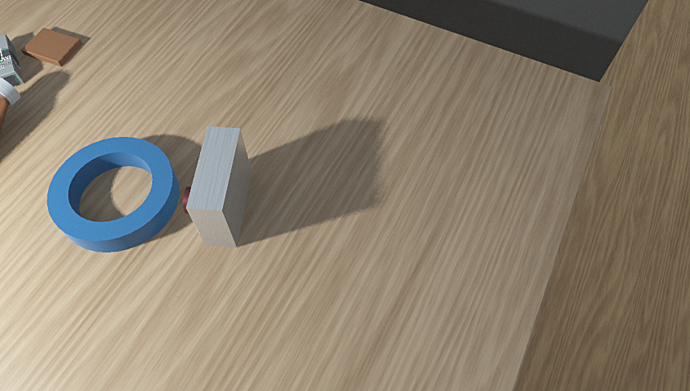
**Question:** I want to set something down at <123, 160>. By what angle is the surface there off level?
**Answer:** Roughly 90°.

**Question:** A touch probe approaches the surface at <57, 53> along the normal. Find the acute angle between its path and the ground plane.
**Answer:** Roughly 90°.

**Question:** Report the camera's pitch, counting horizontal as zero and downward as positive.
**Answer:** Roughly 59°.

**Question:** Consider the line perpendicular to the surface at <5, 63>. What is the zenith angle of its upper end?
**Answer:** Roughly 0°.

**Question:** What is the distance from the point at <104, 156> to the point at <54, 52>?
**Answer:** Roughly 0.18 meters.

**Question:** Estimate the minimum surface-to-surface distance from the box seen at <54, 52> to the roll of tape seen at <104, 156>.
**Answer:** Roughly 0.14 meters.

